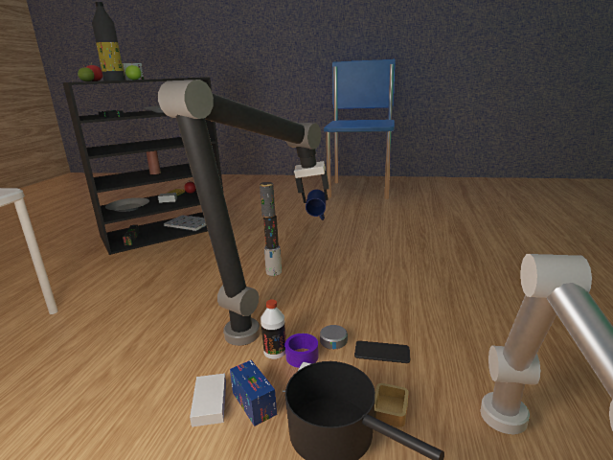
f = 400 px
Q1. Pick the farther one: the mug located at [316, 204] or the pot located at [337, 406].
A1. The mug

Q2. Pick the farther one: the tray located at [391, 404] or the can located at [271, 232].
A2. The can

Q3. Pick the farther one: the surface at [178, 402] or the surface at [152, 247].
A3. The surface at [152, 247]

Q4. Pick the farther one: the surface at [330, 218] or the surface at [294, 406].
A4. The surface at [330, 218]

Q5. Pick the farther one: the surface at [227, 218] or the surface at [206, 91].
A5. The surface at [227, 218]

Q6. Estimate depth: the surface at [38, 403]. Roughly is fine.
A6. 104 cm

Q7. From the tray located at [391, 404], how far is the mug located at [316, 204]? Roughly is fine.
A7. 80 cm

